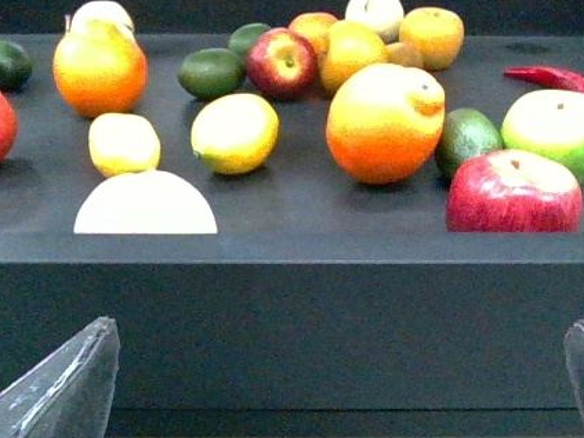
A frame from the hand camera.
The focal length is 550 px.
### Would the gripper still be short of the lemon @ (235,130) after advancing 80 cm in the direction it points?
No.

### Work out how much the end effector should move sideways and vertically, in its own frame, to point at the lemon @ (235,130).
58 mm left / 99 mm down.

